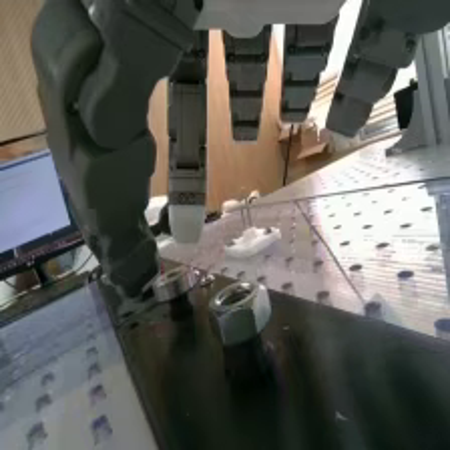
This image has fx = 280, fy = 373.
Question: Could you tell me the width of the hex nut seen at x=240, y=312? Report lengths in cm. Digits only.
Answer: 1.8

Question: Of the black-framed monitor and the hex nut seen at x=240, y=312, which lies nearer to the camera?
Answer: hex nut

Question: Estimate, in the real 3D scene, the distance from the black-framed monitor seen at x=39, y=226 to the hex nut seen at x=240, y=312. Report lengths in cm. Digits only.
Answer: 100.4

